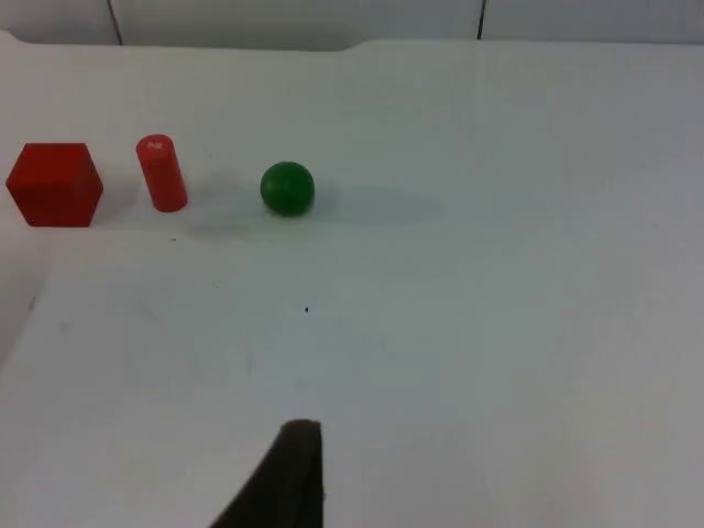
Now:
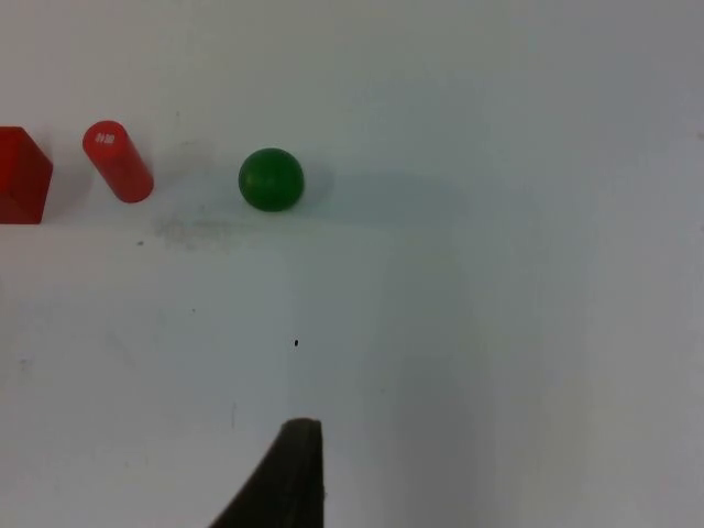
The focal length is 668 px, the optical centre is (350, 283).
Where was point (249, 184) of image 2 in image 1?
[268, 188]
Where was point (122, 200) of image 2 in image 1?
[160, 210]
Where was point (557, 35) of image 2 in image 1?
[518, 102]
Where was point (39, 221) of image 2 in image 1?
[88, 225]
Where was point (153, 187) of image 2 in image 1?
[187, 202]
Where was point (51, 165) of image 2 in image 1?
[102, 186]
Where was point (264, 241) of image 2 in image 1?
[280, 237]
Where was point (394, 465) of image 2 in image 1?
[396, 400]
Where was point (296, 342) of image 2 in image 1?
[306, 309]
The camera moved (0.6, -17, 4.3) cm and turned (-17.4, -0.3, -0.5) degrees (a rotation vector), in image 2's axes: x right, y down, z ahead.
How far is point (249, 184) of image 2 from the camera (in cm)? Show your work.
In image 1: (268, 188)
Lens distortion: small
Without the rotation = (268, 188) rotated by (17.4, 0.3, 0.5) degrees = (266, -36)
Disparity in y = -36 - 184 = -220 px
Pixels from centre = -36 - 283 = -319 px
Depth = (focal length × move down - pixels from centre × move ahead) / disparity = (668 × (-17) - (-319) × 4.3) / (-220) = (-11356 - (-1371.7)) / (-220) = -9984.3 / (-220) = 45.4 cm
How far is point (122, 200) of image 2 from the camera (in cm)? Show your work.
In image 1: (160, 210)
Lens distortion: small
Without the rotation = (160, 210) rotated by (17.4, 0.3, 0.5) degrees = (149, -11)
Disparity in y = -11 - 200 = -211 px
Pixels from centre = -11 - 283 = -294 px
Depth = (focal length × move down - pixels from centre × move ahead) / disparity = (668 × (-17) - (-294) × 4.3) / (-211) = (-11356 - (-1264.2)) / (-211) = -10091.8 / (-211) = 47.8 cm
